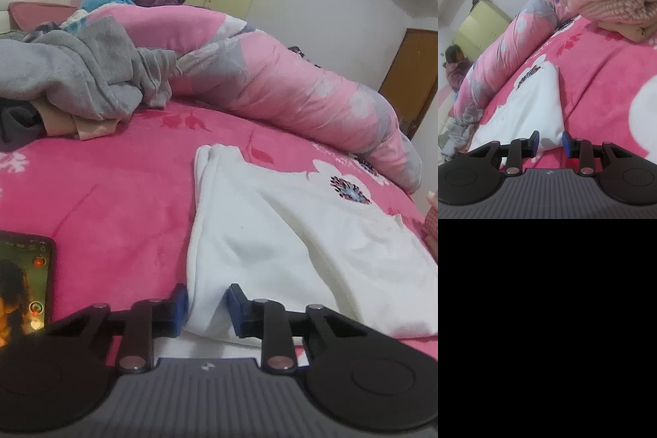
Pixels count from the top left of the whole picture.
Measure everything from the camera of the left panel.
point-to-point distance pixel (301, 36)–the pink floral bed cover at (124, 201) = 266.5 centimetres.
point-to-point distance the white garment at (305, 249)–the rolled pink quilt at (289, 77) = 51.7 centimetres.
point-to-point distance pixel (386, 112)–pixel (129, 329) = 101.7 centimetres.
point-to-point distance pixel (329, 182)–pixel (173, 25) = 48.2 centimetres.
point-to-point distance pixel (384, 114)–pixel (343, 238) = 72.8 centimetres.
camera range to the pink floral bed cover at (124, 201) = 21.9 centimetres.
